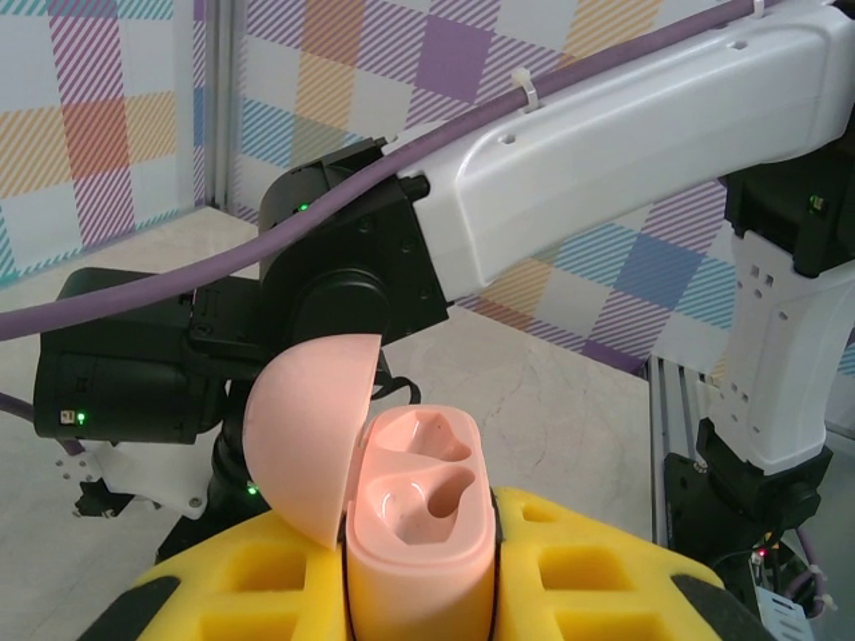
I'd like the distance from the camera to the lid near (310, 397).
68 millimeters
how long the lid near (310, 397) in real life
27 millimeters
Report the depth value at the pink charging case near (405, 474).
76 millimeters
